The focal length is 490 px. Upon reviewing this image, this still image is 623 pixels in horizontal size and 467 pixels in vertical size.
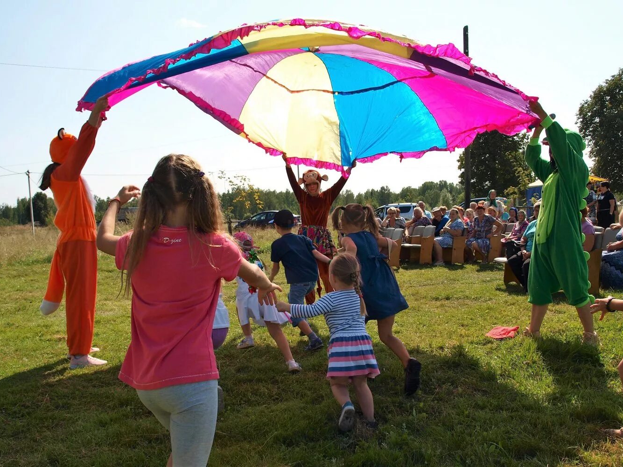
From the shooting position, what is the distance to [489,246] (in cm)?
1239

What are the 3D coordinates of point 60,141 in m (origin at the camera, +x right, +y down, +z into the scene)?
(-2.63, -0.96, 5.11)

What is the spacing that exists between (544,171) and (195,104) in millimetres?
3951

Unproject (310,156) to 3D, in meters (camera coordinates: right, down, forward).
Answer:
(-0.02, -1.06, 6.68)

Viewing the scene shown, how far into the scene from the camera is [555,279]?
16.3ft

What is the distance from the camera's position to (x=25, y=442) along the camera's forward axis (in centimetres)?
359

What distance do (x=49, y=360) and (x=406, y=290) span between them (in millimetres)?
6043

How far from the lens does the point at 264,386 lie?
4513 millimetres

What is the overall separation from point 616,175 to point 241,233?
38.1 metres

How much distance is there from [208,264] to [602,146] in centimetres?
4024

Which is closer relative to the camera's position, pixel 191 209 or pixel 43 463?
pixel 191 209

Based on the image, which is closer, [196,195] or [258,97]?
[196,195]

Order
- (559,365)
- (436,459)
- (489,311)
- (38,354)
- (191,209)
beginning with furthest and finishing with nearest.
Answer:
(489,311) > (38,354) > (559,365) > (436,459) > (191,209)

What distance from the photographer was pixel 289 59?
226 inches

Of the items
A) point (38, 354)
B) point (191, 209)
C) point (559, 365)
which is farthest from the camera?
point (38, 354)

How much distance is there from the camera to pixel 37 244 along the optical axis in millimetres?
18614

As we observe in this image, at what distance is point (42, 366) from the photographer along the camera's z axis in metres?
5.33

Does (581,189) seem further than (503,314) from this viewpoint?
No

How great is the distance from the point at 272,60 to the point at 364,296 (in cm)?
308

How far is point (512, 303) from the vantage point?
24.5ft

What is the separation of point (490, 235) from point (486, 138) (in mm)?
30661

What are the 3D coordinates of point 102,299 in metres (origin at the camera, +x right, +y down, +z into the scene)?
(-4.11, 1.29, 9.59)

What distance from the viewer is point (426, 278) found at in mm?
10523
